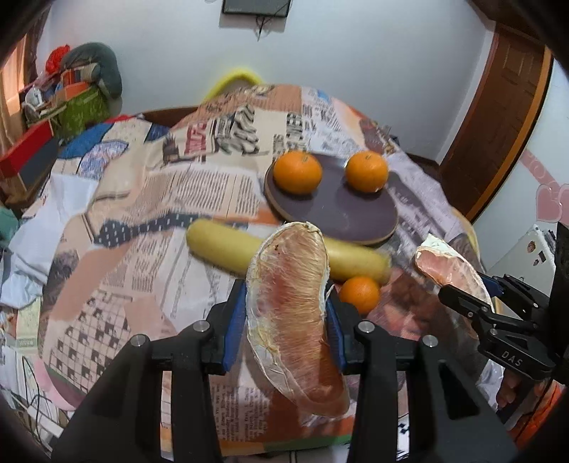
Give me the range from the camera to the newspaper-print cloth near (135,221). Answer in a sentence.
The newspaper-print cloth near (135,221) appears at a camera distance of 9.2 inches.
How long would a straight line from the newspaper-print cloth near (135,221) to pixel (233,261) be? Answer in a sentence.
The distance from the newspaper-print cloth near (135,221) to pixel (233,261) is 6.4 inches.
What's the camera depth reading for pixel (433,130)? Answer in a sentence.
The distance between the lens and pixel (433,130) is 65.7 inches.
